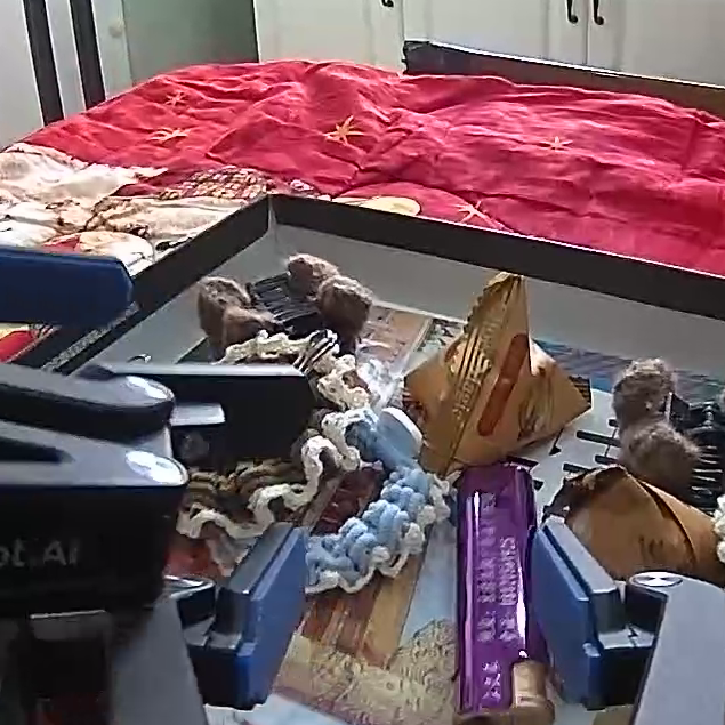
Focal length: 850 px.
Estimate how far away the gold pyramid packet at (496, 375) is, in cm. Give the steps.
Real span ≈ 3.8 cm
Endpoints: (418, 416), (541, 352)
Span in the image = √((541 − 418)² + (416 − 352)²) = 139 px
Depth = focal length × real span / span in the image = 850 × 3.8 / 139 = 23.2 cm
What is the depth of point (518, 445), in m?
0.239
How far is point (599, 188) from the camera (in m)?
0.428
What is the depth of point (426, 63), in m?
0.693
